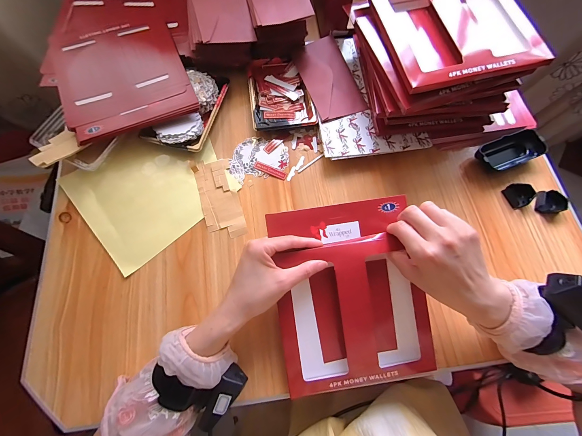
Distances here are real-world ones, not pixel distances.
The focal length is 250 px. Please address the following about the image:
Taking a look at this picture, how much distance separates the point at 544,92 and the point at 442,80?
3.995 ft

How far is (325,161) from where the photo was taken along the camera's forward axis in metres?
0.436

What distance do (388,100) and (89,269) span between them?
517 millimetres

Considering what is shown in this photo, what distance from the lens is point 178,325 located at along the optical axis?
0.354 meters

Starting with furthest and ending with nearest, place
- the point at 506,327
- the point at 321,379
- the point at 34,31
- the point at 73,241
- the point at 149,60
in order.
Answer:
the point at 34,31 > the point at 149,60 > the point at 73,241 > the point at 321,379 > the point at 506,327

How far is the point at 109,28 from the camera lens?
47.6 centimetres

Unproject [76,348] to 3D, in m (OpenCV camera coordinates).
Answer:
(-0.297, 0.180, 0.346)

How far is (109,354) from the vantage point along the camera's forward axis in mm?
343

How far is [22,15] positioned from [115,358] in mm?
790

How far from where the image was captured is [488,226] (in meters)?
0.403

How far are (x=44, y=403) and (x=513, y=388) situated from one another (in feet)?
2.894

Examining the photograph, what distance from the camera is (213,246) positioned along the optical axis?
1.283ft

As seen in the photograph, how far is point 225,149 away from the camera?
1.465 ft

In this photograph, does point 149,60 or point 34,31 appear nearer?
point 149,60

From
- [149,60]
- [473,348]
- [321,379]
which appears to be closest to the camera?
[321,379]

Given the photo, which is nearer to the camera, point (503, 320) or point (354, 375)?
point (503, 320)

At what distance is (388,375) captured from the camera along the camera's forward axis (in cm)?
32.4

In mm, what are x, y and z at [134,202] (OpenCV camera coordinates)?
(-257, -25, 412)

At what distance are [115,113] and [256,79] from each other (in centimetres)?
25.1

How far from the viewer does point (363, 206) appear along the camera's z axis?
0.344 meters

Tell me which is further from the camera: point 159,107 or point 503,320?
point 159,107

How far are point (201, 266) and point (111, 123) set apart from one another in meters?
0.276

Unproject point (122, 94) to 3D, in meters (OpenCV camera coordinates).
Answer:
(-0.287, -0.210, 0.426)
